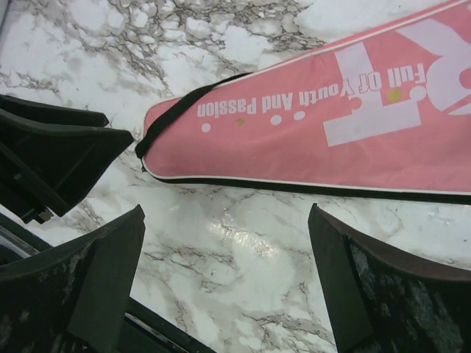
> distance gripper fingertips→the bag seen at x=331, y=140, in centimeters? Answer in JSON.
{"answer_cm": 17.2}
